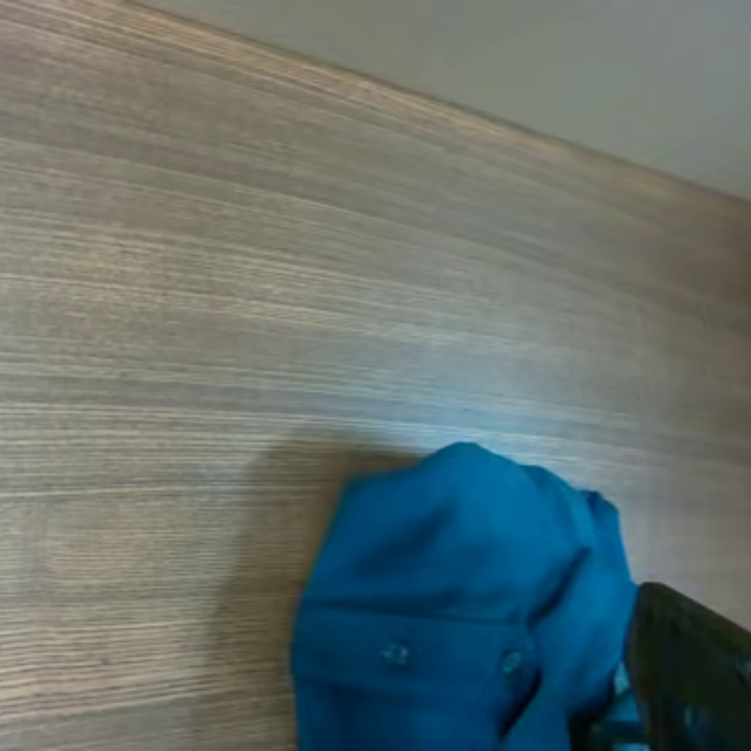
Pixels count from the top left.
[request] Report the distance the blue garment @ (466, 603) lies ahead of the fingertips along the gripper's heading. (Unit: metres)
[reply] The blue garment @ (466, 603): 0.192 metres.
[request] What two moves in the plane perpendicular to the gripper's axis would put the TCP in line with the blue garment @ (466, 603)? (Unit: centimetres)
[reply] It's 8.4 centimetres right and 18.7 centimetres down.
